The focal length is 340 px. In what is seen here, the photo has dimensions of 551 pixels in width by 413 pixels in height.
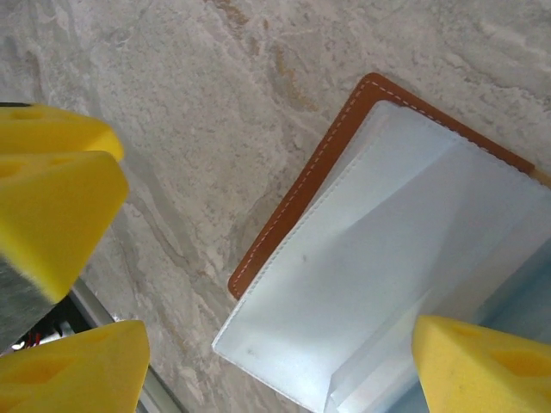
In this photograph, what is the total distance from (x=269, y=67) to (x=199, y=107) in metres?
0.04

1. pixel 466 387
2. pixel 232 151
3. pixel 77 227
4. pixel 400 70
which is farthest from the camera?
pixel 232 151

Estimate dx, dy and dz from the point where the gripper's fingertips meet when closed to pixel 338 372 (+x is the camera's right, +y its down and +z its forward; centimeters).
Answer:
(1.9, 1.8, 1.5)

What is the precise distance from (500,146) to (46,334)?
1.016ft

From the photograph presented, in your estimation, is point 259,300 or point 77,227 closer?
point 77,227

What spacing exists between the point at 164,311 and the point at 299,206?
10.6 centimetres

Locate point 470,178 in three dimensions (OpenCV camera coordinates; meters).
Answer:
(0.053, -0.008, 0.091)

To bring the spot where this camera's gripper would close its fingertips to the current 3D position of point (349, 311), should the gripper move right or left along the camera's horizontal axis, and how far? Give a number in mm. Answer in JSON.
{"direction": "right", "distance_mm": 21}

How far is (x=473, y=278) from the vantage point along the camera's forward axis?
0.09 metres

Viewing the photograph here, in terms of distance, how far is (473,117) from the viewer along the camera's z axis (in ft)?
0.33

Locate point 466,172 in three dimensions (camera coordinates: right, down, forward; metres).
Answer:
(0.052, -0.009, 0.092)

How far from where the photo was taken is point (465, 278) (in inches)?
3.69

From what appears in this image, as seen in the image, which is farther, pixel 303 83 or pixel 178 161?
pixel 178 161

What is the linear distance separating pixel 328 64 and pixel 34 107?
0.11 m

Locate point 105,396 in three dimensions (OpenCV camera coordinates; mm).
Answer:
(-37, 41, 73)

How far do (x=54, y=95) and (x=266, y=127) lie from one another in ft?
0.66

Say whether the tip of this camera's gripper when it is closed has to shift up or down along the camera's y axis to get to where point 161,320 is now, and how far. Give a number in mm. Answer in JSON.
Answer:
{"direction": "down", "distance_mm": 28}

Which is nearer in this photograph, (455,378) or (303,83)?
(455,378)

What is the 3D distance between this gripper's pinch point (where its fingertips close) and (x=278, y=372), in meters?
0.03

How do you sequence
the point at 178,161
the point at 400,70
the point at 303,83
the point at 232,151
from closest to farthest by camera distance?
the point at 400,70 < the point at 303,83 < the point at 232,151 < the point at 178,161

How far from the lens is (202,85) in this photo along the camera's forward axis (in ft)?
0.53

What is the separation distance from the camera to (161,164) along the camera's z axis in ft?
0.60

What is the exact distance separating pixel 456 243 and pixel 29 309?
0.380 ft

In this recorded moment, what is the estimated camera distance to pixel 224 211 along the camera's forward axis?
158 millimetres

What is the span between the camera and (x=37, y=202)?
0.08m

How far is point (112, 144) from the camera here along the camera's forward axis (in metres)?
0.12

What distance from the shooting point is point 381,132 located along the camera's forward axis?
98 mm
